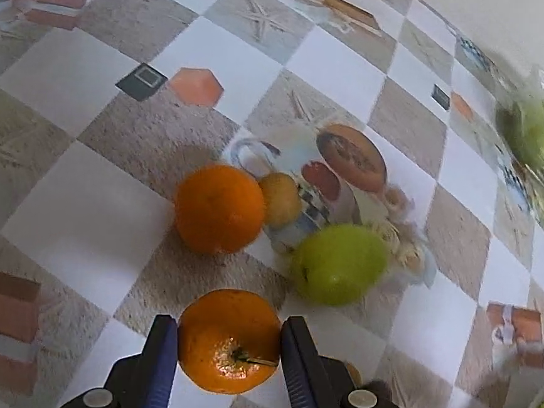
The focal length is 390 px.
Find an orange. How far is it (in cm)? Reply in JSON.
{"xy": [229, 340], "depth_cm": 11.8}
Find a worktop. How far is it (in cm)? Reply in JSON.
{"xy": [42, 184], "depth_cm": 17.2}
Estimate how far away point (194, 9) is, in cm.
23.4
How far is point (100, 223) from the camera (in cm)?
17.4
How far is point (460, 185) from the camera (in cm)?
25.1
